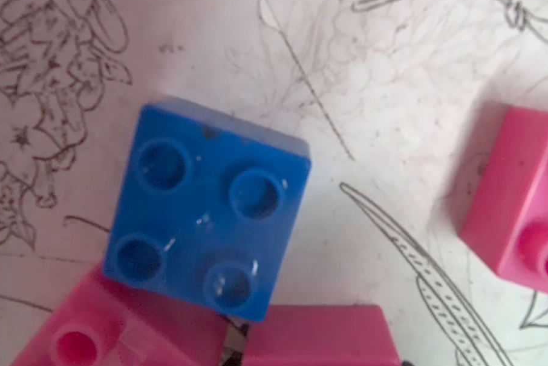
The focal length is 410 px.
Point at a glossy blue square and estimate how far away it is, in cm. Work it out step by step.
Location: (218, 174)
Opposite edges: (123, 183), (290, 233)
Span in pixels = sqrt((290 - 123)**2 + (233 - 183)**2) = 174 px
True span ~ 3.1 cm
Distance from the camera = focal length * true span / span in pixels = 410 * 3.1 / 174 = 7.3 cm
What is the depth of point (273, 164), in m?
0.073
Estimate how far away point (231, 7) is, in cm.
8.7
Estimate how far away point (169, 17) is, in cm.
8.6
